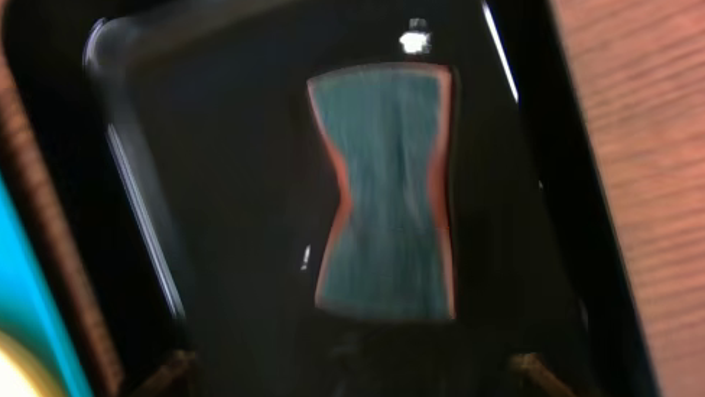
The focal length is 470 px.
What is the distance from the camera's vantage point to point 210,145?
0.199 m

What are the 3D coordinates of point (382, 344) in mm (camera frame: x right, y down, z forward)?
(13, 62, 197)

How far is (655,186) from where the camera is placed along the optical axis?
0.594ft

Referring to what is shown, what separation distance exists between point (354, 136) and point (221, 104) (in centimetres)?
6.4

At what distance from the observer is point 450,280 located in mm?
173

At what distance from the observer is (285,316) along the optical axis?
20.2cm

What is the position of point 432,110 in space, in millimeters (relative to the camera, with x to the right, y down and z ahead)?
(28, -31, 165)

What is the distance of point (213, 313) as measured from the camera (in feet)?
0.677

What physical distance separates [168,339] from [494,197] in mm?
153

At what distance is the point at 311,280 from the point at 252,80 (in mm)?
87

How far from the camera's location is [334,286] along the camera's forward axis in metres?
0.176

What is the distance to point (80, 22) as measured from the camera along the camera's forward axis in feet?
0.606

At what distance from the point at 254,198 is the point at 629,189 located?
0.151 meters

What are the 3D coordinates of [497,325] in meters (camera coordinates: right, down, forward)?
(0.059, 0.052, 0.190)

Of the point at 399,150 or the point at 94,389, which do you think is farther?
the point at 94,389

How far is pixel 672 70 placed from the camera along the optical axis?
0.178 metres

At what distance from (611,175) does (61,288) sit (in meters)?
0.249

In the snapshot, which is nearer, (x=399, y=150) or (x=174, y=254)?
(x=399, y=150)

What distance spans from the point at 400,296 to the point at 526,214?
0.199 ft

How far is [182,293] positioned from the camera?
0.207 meters
